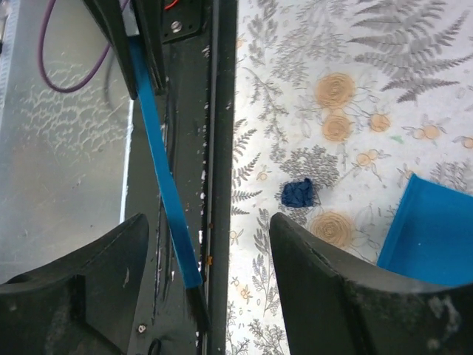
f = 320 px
How far forward along the gripper's axis does the blue dustpan located at <451, 244> sit relative to the gripper's fingertips? No need to be exact. Say it as you would aloud.
five centimetres

In order to align with the blue brush located at <182, 242>, should the arm translate left or right?
left

Tell me how far into the scene the blue brush located at <182, 242> sits, measured from the camera. No need to be exact. Say it as you would aloud.
fifteen centimetres

Could you tell me how far to the left or right the blue dustpan located at <451, 244> is from the fingers? No need to be exact. Say it as you would aloud.
twenty centimetres right

